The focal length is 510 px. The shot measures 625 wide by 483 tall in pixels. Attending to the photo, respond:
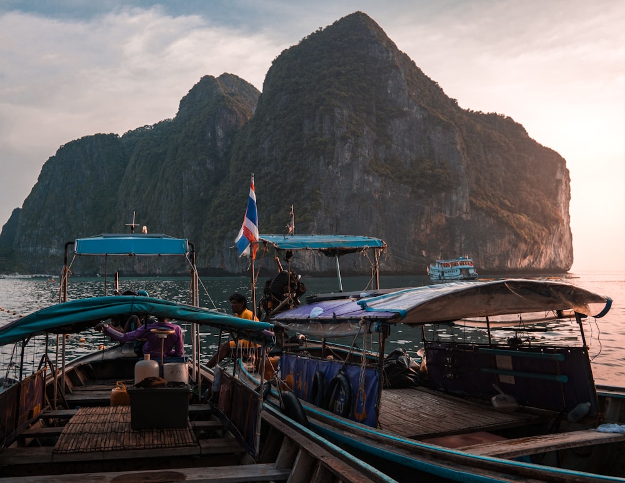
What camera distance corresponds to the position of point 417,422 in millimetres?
6676

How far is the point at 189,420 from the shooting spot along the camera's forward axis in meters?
7.32

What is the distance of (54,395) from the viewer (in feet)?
26.6

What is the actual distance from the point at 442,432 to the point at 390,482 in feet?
6.86

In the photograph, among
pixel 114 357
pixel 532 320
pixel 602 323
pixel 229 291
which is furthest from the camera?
pixel 229 291

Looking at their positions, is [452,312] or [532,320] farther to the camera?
[532,320]

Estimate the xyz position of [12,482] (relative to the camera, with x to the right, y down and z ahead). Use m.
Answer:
(-2.79, 2.24, 4.73)

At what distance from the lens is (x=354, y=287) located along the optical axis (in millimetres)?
59312

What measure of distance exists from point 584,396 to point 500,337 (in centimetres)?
1982

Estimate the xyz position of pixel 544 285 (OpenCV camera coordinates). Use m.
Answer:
(2.94, 0.55, 6.46)

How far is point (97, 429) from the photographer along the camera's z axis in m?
6.30

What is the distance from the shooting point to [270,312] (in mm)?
11531

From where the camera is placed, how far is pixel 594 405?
6.41m

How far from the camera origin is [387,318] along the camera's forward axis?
5.82 m

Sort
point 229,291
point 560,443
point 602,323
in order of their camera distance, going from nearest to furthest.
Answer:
1. point 560,443
2. point 602,323
3. point 229,291

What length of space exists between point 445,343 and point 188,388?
14.8 ft

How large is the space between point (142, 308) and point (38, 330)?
1.08 meters

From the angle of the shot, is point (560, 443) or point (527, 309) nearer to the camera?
point (560, 443)

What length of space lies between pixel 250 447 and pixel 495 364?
4020mm

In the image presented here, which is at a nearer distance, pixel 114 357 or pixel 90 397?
pixel 90 397

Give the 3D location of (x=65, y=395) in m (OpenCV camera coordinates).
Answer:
(-4.20, 2.61, 8.66)

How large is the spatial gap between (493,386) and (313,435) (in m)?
3.37

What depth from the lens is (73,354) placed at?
2184 cm
